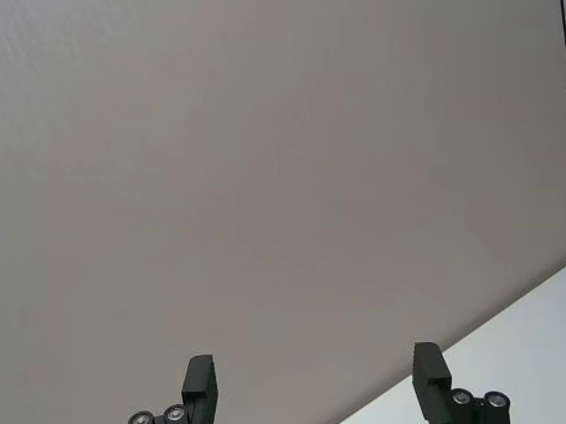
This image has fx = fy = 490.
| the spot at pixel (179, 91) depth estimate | 12.6 inches |
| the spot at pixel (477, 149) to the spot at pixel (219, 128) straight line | 10.2 inches |
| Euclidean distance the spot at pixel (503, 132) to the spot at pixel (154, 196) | 13.5 inches |
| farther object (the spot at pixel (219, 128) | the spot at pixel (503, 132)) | the spot at pixel (503, 132) |
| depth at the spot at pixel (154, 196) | 12.7 inches |
